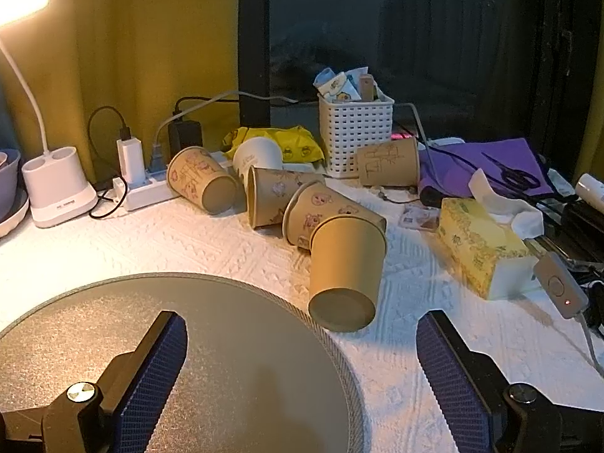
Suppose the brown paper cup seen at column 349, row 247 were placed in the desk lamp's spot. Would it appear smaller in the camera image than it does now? Yes
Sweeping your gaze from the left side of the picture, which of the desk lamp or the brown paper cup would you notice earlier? The desk lamp
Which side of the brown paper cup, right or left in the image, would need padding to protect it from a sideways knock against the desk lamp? Left
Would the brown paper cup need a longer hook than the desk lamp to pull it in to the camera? No
